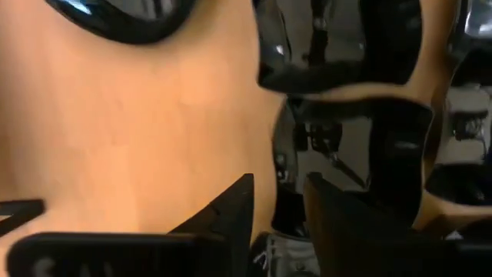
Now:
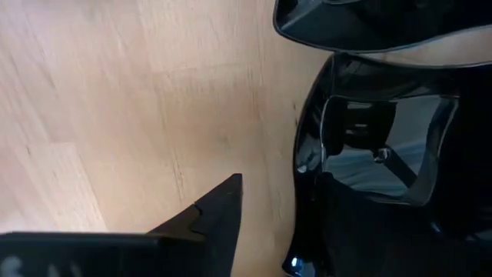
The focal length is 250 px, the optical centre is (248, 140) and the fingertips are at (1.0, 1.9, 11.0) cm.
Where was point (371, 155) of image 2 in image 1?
[324, 157]
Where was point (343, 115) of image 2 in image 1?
[304, 133]
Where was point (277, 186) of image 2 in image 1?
[259, 174]
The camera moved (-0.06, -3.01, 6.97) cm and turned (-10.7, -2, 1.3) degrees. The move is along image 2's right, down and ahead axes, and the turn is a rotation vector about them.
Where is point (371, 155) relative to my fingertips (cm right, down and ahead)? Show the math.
Match in image 1: (324, 157)
Lens distortion: small
Without the rotation = (324, 157) rotated by (10.7, 2, -1.3) degrees = (334, 108)
Shift in y = 108 - 155 = -47 px
Pixels from centre = 108 - 140 = -32 px
Depth = (focal length * move down - pixels from centre * move ahead) / shift = (250 * (-3.01) - (-32) * 6.97) / (-47) = (-752.5 - (-223.04)) / (-47) = -529.46 / (-47) = 11.3 cm
Right of the camera = (x - centre x) * depth / focal length = (371 - 248) * 11.3 / 250 = 5.6 cm
Down from the camera = (y - centre y) * depth / focal length = (155 - 140) * 11.3 / 250 = 0.7 cm
From the fingertips = (right, down, depth) - fingertips = (5.6, 0.7, 11.3) - (1.0, 1.9, 11.0) = (4.6, -1.2, 0.3) cm
Would closing now pinch that exact spot? maybe
